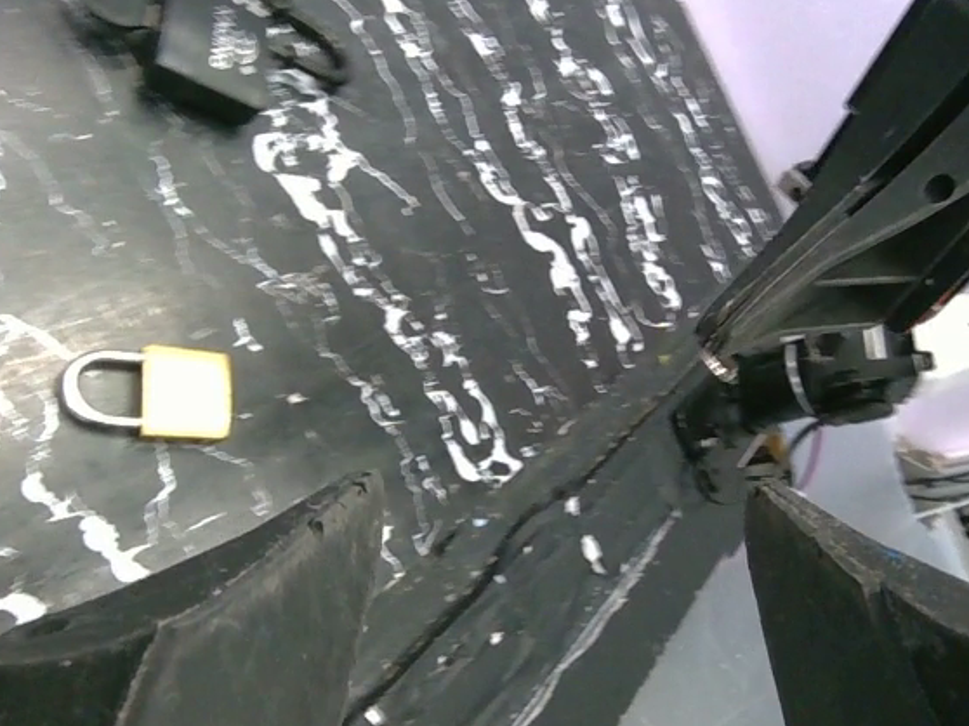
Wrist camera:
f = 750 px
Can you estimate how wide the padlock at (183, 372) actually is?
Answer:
3.5 cm.
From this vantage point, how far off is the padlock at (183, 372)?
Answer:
29.5 cm.
